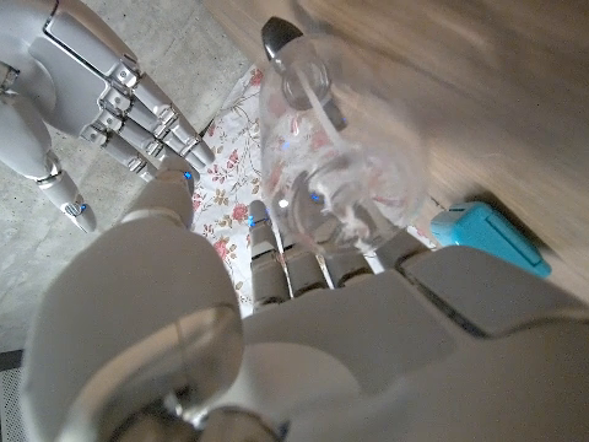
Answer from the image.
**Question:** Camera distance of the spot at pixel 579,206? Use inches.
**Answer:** 4.4

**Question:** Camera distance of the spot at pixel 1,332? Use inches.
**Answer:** 36.5

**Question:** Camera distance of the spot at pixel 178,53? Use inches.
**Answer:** 27.9

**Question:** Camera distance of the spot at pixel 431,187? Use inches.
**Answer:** 10.0

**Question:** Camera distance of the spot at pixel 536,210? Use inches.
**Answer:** 5.4

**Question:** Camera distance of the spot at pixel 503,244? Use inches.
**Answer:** 6.4

